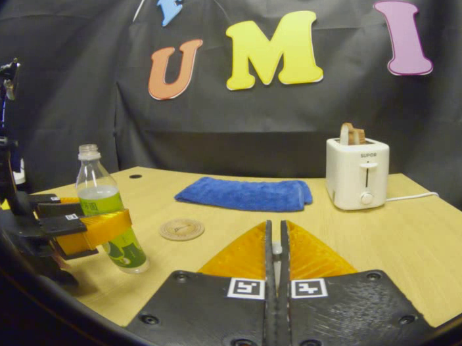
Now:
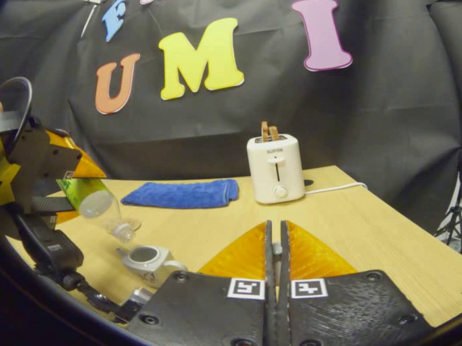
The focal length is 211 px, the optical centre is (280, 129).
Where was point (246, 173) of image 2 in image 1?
[320, 175]
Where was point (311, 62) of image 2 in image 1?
[395, 66]
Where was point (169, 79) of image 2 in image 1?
[238, 69]
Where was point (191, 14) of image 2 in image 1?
[262, 3]
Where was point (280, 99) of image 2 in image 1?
[360, 100]
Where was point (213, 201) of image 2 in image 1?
[288, 205]
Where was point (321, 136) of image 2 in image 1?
[397, 142]
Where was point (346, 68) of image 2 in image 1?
[427, 75]
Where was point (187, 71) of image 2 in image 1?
[259, 62]
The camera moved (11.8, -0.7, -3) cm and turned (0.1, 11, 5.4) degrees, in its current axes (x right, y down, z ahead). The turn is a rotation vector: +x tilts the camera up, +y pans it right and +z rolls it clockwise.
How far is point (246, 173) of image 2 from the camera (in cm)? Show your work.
Match in image 1: (320, 175)
Lens distortion: too large to triangulate
Depth by eye ≈ 71.7 cm
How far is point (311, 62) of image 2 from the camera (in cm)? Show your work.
Match in image 1: (395, 66)
Lens distortion: too large to triangulate
Depth by eye ≈ 63.5 cm
